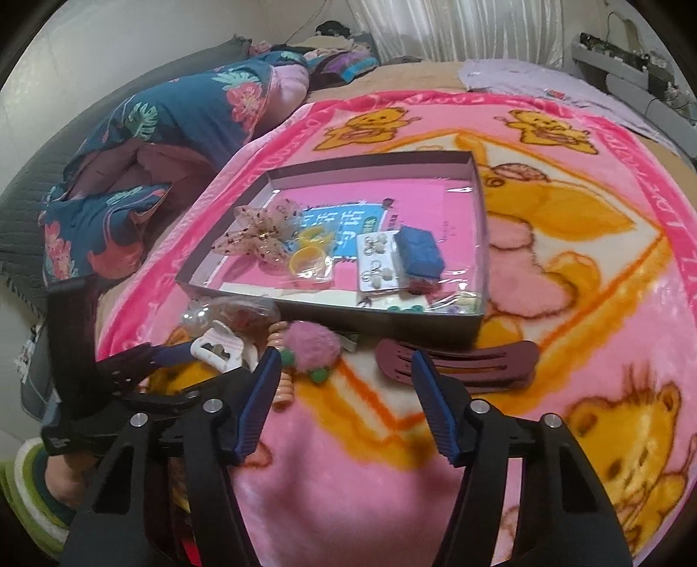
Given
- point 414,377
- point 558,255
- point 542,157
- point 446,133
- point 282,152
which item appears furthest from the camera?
point 282,152

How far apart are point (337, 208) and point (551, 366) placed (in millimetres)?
272

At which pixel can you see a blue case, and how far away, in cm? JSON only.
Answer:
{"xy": [421, 251], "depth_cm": 19.1}

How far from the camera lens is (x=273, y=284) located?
25.9cm

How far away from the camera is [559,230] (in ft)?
0.66

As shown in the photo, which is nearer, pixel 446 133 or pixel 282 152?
pixel 446 133

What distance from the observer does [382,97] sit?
21.92 inches

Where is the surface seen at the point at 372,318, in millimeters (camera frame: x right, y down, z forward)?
(17, 20, 169)

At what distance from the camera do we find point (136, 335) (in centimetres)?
29.5

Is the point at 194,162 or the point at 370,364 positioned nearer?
the point at 370,364

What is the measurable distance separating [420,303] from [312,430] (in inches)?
4.76

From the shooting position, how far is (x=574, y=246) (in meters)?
0.18

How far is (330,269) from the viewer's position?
0.23 metres

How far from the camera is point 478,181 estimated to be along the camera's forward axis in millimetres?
227

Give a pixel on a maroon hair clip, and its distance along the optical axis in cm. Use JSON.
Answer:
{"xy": [475, 362], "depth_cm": 15.1}

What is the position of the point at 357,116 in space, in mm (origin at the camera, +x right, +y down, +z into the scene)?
(29, -403, 541)

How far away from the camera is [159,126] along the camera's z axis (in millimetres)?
382

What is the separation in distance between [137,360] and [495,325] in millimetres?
290

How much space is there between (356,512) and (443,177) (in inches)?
13.44
